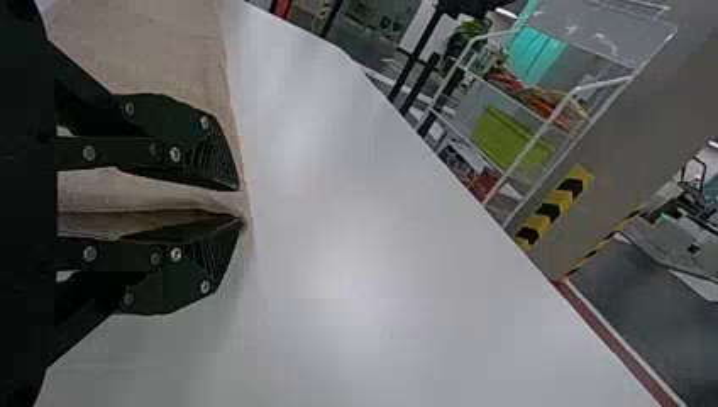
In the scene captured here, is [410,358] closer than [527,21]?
Yes

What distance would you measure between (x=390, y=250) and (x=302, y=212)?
3.42 inches

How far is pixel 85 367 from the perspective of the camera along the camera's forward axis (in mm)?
148

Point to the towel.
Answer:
(153, 51)

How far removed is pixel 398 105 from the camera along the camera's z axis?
16.499ft

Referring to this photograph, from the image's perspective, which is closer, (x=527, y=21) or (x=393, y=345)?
(x=393, y=345)

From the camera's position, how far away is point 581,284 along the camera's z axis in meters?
2.979

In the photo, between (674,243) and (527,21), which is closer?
(527,21)

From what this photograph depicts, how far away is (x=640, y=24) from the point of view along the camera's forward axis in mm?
1513

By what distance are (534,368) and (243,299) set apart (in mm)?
239

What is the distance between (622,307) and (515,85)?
234.8 cm

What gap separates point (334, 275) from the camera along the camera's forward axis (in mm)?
269

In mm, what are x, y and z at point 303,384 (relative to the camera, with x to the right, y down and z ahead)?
(-31, 94, 189)

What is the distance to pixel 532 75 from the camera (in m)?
2.389

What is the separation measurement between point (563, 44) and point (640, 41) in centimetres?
85.5

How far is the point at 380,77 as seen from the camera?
6210mm

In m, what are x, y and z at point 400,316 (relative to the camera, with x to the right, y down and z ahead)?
(0.026, 0.084, 0.269)

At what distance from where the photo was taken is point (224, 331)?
0.191 m
